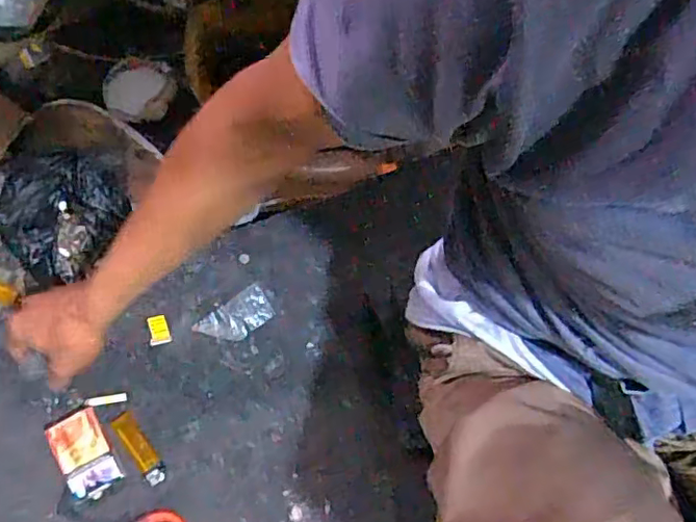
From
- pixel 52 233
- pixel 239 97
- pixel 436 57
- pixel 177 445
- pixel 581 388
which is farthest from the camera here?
pixel 177 445

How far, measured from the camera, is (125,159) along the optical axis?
27.18 inches

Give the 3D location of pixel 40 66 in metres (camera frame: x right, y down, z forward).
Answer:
(-0.368, -0.233, 0.690)

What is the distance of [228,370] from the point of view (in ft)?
2.234

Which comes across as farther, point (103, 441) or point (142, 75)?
point (142, 75)

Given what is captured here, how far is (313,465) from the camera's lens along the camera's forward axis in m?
0.678

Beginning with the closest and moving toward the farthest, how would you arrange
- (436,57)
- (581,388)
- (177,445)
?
1. (436,57)
2. (581,388)
3. (177,445)

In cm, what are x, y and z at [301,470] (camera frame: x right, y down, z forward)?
(-5.4, 23.9, 67.4)

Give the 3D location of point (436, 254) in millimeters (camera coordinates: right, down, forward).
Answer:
(80, -6, 548)

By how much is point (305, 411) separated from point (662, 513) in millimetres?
409

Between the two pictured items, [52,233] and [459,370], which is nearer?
[459,370]

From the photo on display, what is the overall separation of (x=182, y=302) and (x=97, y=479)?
20.6 cm

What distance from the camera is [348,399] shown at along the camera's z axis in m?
0.699

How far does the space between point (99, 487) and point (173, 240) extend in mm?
331

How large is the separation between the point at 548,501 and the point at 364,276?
14.68 inches

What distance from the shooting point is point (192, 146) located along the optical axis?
40.5 centimetres

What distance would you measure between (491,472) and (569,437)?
2.27 inches

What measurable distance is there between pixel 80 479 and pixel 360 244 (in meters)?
0.396

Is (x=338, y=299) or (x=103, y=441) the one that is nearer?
(x=103, y=441)

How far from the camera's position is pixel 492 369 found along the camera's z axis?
453 millimetres

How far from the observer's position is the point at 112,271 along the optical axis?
46.2cm

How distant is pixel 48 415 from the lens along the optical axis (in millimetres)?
623

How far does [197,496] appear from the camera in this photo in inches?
25.33
